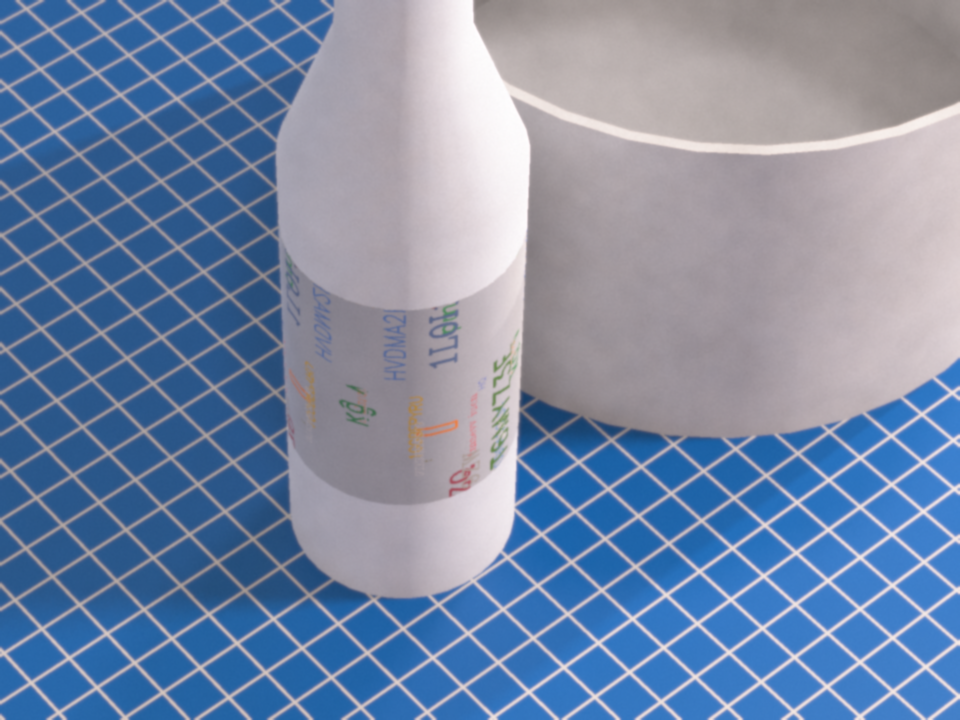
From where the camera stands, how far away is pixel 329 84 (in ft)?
2.43

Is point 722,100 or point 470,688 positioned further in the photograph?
point 722,100

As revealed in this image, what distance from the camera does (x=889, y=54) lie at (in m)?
0.98

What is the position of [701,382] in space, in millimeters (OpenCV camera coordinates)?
(59, 6, 874)

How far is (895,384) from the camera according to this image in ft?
2.94

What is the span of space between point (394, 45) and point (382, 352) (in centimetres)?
8.9

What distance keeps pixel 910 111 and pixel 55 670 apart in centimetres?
31.2

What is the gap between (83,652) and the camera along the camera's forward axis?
33.15 inches

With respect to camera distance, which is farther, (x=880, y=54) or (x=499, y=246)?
(x=880, y=54)

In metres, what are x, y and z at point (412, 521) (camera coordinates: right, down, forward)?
(-0.017, 0.041, 0.830)

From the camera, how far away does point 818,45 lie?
987 mm

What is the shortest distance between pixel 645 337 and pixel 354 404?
0.329 feet

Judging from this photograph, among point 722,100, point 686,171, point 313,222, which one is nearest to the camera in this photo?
point 313,222

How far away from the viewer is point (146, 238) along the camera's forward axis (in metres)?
0.94

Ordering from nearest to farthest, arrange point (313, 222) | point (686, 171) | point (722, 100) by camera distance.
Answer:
1. point (313, 222)
2. point (686, 171)
3. point (722, 100)

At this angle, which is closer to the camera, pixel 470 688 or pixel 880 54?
pixel 470 688

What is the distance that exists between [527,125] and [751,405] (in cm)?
11.3

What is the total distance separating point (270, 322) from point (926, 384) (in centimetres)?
18.4

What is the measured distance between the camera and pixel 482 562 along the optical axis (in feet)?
2.82

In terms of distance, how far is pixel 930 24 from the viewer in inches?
38.94

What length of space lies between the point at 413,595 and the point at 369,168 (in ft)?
0.51

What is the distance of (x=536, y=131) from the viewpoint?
0.82m

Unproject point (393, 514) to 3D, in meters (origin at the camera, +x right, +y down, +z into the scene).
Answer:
(-0.022, 0.039, 0.828)
